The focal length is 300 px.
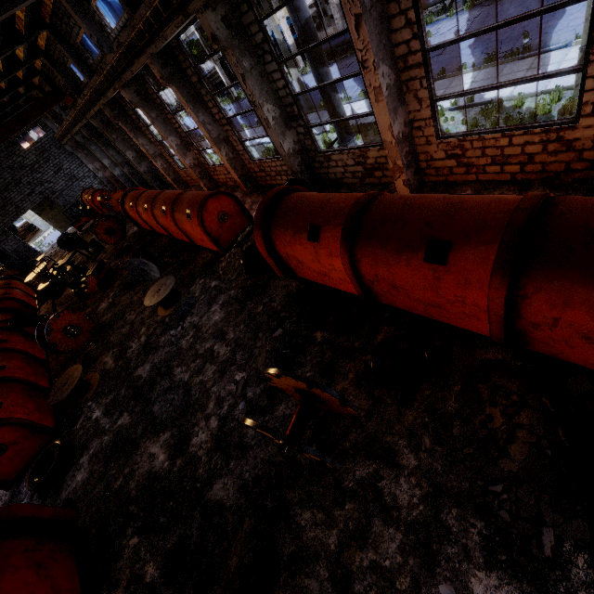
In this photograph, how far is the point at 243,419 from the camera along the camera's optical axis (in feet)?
16.2

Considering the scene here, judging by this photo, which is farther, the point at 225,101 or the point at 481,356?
the point at 225,101

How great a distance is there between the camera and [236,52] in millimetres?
8898

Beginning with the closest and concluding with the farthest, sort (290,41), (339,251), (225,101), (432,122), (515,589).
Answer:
1. (515,589)
2. (339,251)
3. (432,122)
4. (290,41)
5. (225,101)

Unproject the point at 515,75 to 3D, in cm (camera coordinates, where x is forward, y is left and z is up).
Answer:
(1135, -835, 846)

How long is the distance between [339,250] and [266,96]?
6.74 meters

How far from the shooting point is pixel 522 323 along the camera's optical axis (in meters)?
4.70

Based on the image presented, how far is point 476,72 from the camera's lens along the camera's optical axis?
12.9m

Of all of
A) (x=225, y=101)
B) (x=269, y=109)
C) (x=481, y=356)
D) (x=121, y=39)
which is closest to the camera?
(x=481, y=356)

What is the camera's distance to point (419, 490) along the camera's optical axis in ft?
15.6

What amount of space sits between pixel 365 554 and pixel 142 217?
19.3 meters

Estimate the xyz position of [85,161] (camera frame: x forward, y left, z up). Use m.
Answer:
(34.94, 24.84, 15.99)

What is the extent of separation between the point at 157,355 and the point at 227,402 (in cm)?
445

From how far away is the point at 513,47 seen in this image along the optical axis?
1270 centimetres

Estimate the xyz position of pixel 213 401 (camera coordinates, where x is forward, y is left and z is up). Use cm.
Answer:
(798, 223, -281)

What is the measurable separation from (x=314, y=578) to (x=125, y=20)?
18.5m

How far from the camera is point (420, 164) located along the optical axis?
888 cm

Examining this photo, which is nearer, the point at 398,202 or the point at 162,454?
the point at 398,202

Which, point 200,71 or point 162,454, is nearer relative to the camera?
point 162,454

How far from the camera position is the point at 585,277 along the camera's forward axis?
375cm

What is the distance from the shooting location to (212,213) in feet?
39.6

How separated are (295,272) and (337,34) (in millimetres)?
6171

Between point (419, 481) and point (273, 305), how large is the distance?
19.3ft
